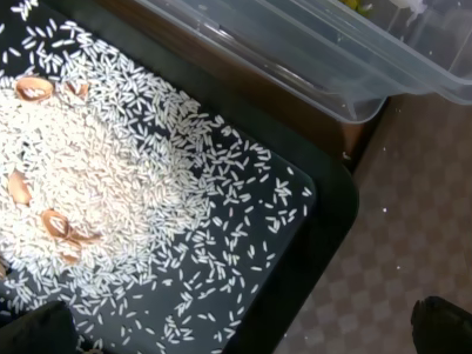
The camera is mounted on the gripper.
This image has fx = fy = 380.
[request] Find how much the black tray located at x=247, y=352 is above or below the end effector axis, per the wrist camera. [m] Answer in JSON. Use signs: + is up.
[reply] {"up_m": -0.123}
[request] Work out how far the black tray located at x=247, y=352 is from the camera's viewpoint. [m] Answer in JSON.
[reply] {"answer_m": 0.234}
